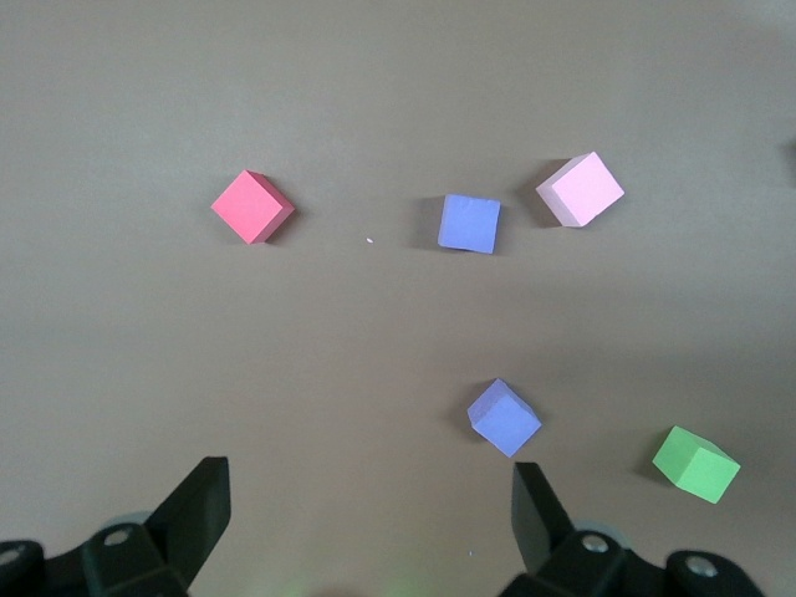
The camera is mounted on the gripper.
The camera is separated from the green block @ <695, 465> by 59.0 cm.
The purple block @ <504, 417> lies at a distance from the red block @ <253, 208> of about 38.1 cm.
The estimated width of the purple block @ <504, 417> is 7.8 cm.
